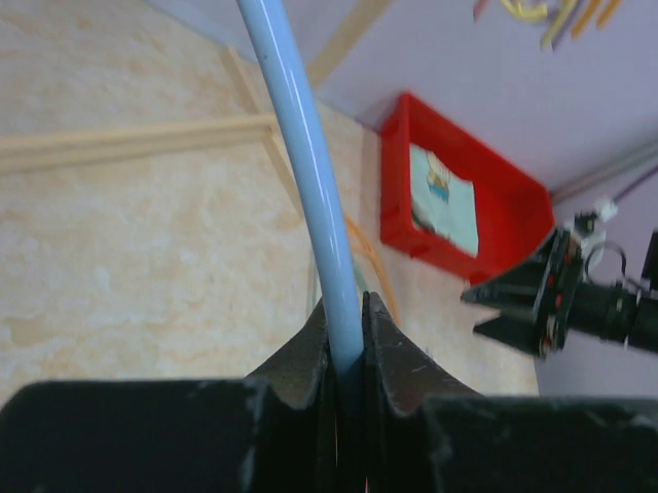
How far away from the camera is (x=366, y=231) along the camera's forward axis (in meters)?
0.69

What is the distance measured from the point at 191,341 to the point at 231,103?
34.2cm

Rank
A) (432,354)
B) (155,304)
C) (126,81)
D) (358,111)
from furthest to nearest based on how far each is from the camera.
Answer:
1. (358,111)
2. (432,354)
3. (126,81)
4. (155,304)

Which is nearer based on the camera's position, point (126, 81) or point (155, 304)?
point (155, 304)

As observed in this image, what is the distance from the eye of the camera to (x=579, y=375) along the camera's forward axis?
0.81 m

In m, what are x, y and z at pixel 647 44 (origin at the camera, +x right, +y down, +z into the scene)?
(0.495, -0.314, 0.657)

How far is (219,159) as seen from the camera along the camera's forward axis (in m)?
0.58

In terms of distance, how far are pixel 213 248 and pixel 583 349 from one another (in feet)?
2.33

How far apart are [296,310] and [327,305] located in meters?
0.47

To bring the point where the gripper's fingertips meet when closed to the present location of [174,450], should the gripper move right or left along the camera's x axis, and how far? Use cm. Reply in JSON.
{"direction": "left", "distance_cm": 1.9}

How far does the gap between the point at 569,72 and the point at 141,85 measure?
0.65m

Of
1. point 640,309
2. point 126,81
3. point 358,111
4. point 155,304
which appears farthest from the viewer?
point 358,111

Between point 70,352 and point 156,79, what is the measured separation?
35.2 cm

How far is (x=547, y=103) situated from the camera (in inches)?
30.21

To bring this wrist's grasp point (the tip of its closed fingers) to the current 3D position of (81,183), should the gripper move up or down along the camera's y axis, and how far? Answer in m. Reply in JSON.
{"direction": "up", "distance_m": 0.085}

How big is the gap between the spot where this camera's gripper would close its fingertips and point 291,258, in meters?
0.44

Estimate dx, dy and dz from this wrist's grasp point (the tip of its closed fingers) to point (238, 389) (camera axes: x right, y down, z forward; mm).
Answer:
(-15, -8, -115)

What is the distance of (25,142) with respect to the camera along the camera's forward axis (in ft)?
1.35

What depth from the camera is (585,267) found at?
1.485ft

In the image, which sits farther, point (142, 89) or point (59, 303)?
point (142, 89)

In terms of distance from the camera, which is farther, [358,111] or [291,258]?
[358,111]

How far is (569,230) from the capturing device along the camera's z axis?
1.426 ft

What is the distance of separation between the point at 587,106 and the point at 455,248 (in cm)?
37.2

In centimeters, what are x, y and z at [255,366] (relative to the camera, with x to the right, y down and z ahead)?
(-8.2, 13.5, 50.5)

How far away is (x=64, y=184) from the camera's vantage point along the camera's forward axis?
0.46 metres

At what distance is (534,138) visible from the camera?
84.2cm

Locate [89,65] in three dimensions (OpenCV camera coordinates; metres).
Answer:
(-0.279, -0.212, 0.530)
